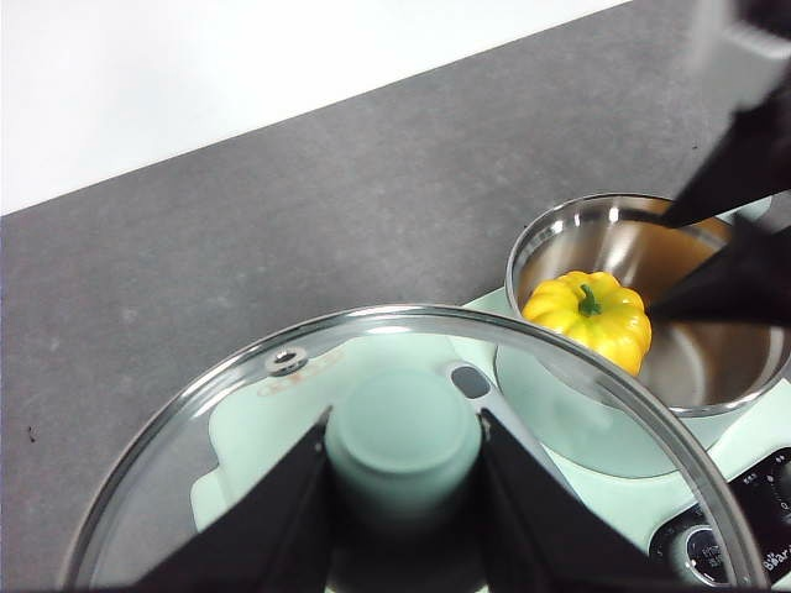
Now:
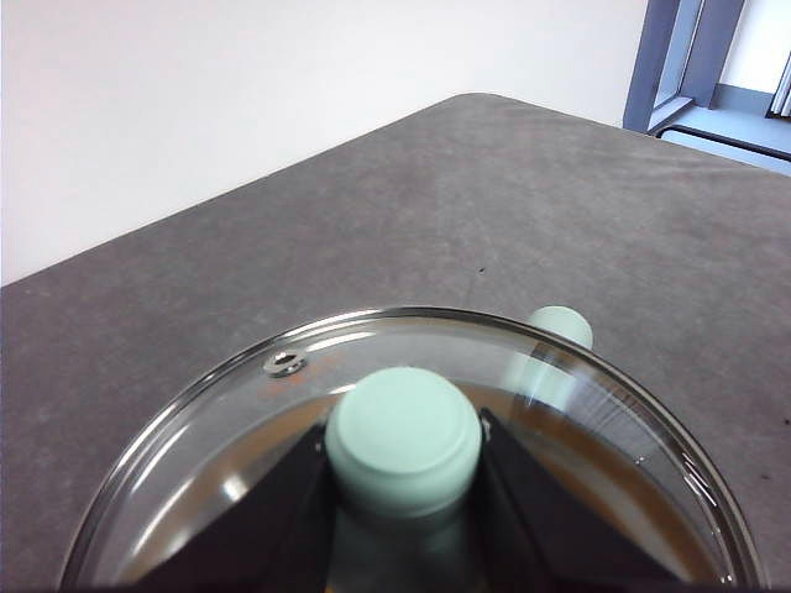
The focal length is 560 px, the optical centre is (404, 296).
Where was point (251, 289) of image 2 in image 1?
[509, 131]
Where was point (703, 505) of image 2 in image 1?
moved
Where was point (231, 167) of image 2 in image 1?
[500, 26]
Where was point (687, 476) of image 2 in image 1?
moved
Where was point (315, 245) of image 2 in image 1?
[559, 104]
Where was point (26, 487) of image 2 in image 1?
[376, 228]
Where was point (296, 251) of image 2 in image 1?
[544, 107]
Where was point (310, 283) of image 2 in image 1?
[553, 134]
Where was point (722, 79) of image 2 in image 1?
out of view
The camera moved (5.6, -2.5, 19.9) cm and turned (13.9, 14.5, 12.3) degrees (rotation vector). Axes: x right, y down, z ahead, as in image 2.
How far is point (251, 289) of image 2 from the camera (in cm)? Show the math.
In image 1: (509, 131)
Lens distortion: small
Corrected for the turn = (509, 131) rotated by (-13.9, -14.5, -12.3) degrees = (344, 269)
Shift in x = 344 - 251 = 93 px
Pixels from centre = 344 - 404 = -60 px
Depth = (focal length * move right - pixels from centre * move ahead) / shift = (560 * 5.6 - (-60) * 19.9) / 93 = (3136 - (-1194)) / 93 = 4330 / 93 = 46.6 cm
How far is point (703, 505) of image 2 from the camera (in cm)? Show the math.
In image 1: it moved, so can't triangulate
Estimated depth: about 14.2 cm
